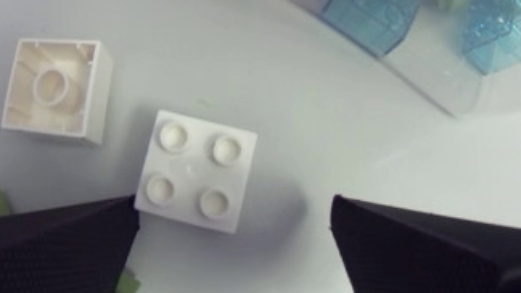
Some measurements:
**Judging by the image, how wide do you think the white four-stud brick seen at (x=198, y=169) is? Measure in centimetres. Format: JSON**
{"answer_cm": 3.1}

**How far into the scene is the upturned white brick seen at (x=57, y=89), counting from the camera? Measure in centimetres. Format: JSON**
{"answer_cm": 10.8}

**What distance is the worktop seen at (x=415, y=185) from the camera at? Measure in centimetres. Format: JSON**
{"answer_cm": 13.1}

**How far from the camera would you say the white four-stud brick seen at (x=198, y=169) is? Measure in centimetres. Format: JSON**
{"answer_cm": 10.7}

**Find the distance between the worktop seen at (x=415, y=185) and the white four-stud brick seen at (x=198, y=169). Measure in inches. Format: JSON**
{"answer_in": 3.4}

